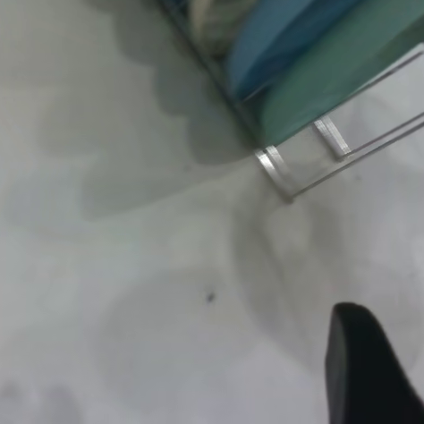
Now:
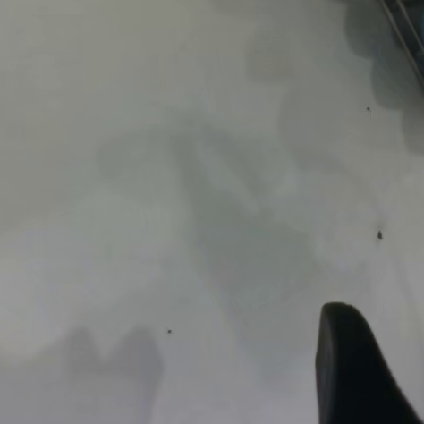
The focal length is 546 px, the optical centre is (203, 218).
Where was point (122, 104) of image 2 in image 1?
out of view
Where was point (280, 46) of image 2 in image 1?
[76, 111]
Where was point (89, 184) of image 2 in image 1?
out of view
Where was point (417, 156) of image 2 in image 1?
[241, 209]
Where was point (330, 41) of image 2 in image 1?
[136, 101]
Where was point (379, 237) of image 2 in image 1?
[205, 300]
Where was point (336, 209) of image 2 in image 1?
[154, 279]
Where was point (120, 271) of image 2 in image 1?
out of view
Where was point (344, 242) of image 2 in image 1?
[166, 313]
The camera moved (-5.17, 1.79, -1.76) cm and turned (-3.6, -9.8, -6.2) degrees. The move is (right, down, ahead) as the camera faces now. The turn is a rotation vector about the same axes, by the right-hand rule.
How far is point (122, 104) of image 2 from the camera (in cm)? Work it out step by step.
Match in image 1: out of view, so can't triangulate
Depth by eye ~ 24.2 cm
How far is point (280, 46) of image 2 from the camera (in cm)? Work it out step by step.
Match in image 1: (76, 111)
Lens distortion: small
Without the rotation = (76, 111) rotated by (3.6, 9.8, 6.2) degrees = (184, 70)
Disparity in x = 184 - 280 = -96 px
Pixels from centre = 184 - 203 = -19 px
Depth = (focal length * move right - pixels from centre * move ahead) / disparity = (546 * (-5.17) - (-19) * (-1.76)) / (-96) = (-2822.82 - 33.44) / (-96) = -2856.26 / (-96) = 29.8 cm
